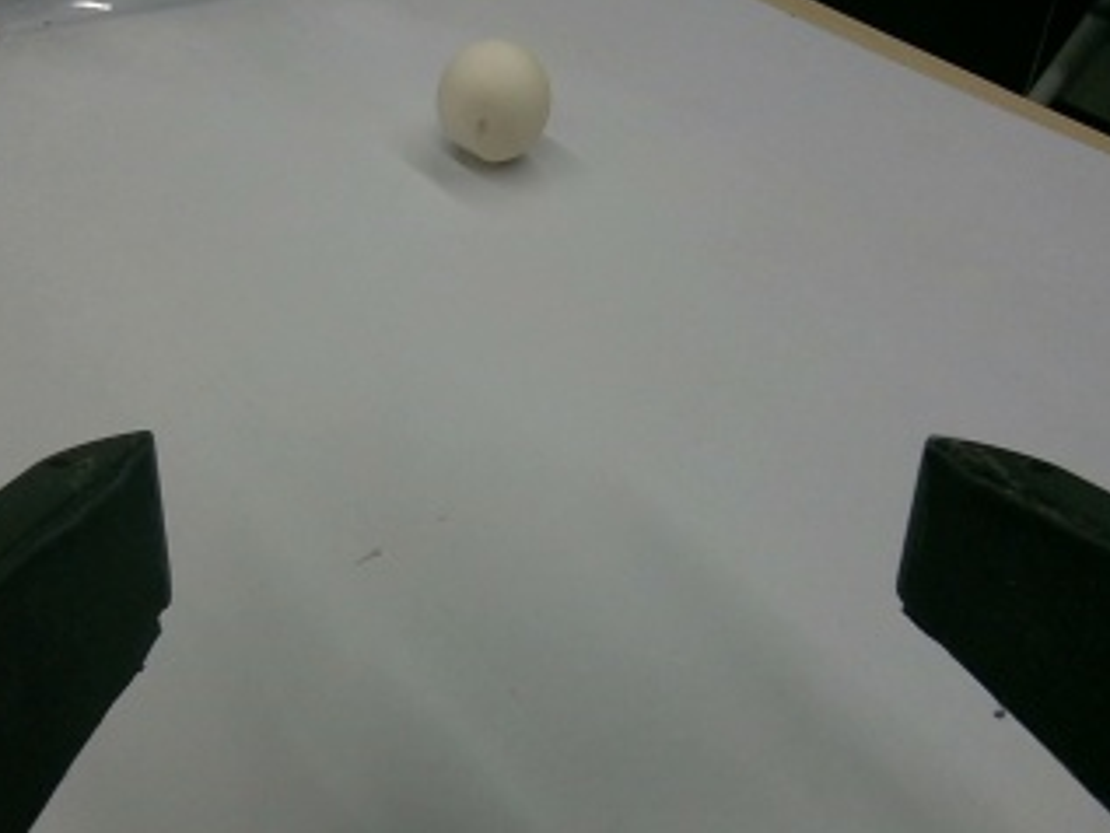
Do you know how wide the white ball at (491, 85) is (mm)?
roughly 36 mm
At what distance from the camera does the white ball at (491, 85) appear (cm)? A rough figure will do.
roughly 25 cm
